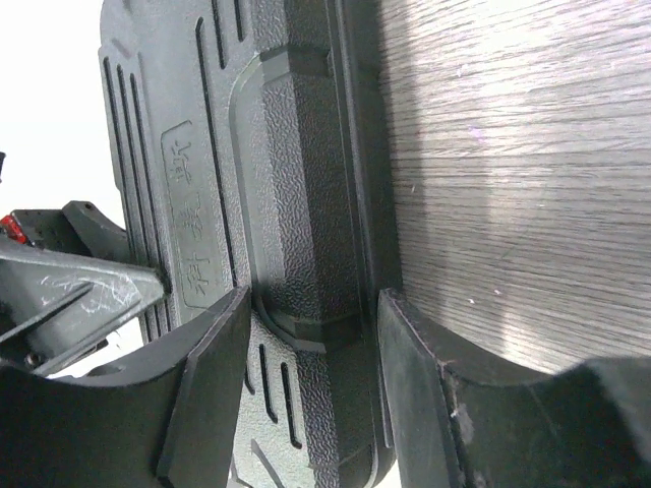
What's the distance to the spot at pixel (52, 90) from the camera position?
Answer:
Approx. 610 mm
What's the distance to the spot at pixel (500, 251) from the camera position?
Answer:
Approx. 143 mm
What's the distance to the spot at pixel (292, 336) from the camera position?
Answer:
Approx. 134 mm
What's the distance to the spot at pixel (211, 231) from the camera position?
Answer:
Approx. 158 mm
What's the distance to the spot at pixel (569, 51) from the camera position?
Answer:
Approx. 117 mm
